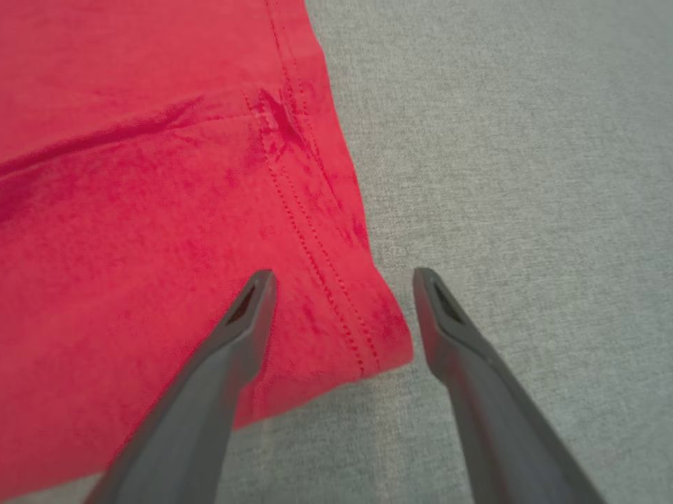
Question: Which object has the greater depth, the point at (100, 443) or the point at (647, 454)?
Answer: The point at (647, 454)

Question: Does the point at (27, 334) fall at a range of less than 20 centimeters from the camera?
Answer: Yes

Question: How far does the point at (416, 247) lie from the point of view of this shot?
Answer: 13.4 centimeters

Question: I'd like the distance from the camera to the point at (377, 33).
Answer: 17.4 centimeters

